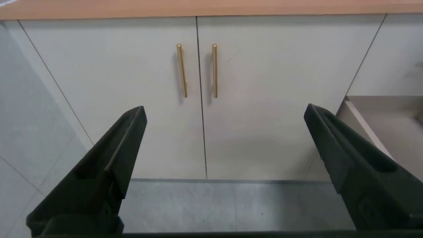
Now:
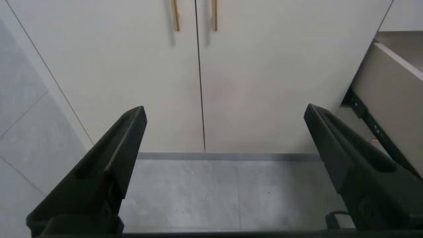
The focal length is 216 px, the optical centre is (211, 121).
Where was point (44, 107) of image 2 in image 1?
[73, 148]
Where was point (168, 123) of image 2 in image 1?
[176, 158]
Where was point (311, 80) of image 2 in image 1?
[295, 128]
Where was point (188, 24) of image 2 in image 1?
[194, 90]
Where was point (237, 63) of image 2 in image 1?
[234, 115]
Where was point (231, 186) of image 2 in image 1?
[230, 208]
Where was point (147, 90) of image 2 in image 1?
[158, 134]
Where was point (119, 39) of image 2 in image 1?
[138, 100]
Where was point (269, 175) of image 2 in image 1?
[263, 198]
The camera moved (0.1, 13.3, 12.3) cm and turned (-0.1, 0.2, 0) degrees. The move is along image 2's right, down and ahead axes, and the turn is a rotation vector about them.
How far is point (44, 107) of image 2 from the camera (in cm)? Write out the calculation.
Match in image 1: (73, 148)
Lens distortion: small
Without the rotation = (73, 148) rotated by (0.1, -0.2, 0) degrees = (72, 148)
Parallax in y = 148 − 107 = 41 px
Pixels from centre = 148 − 121 = 27 px
Depth = (focal length × move down − pixels from centre × move ahead) / parallax = (216 × 13.3 − 27 × 12.3) / 41 = (2872.8 − 332.1) / 41 = 2540.7 / 41 = 62.0 cm
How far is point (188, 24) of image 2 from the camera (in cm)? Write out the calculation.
Match in image 1: (194, 90)
Lens distortion: small
Without the rotation = (194, 90) rotated by (0.1, -0.2, 0) degrees = (193, 90)
Parallax in y = 90 − 24 = 66 px
Pixels from centre = 90 − 121 = -31 px
Depth = (focal length × move down − pixels from centre × move ahead) / parallax = (216 × 13.3 − (-31) × 12.3) / 66 = (2872.8 − (-381.3)) / 66 = 3254.1 / 66 = 49.3 cm
